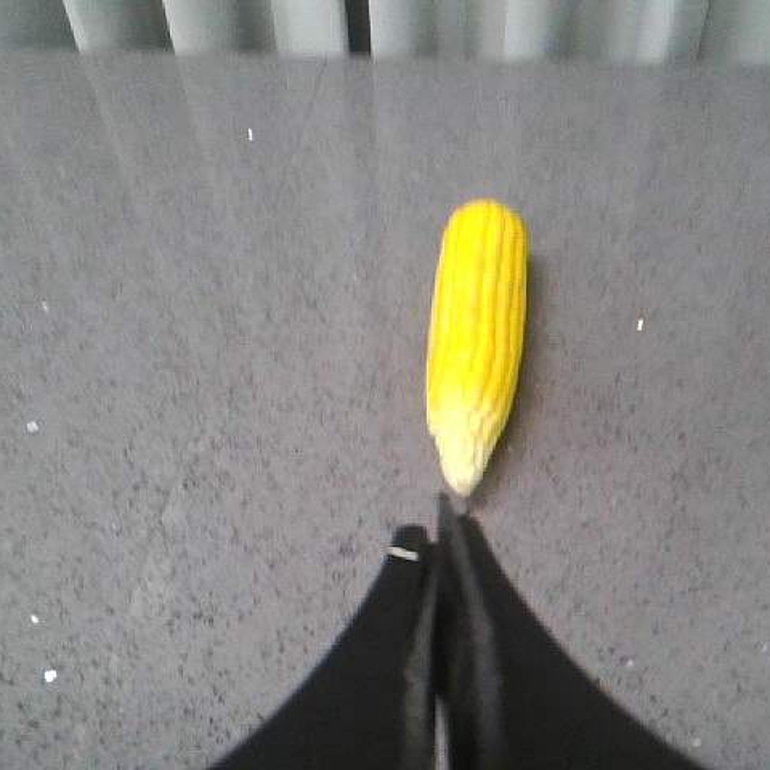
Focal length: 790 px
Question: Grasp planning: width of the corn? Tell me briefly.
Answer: 4.4 cm

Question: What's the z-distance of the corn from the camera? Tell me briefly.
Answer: About 37.4 cm.

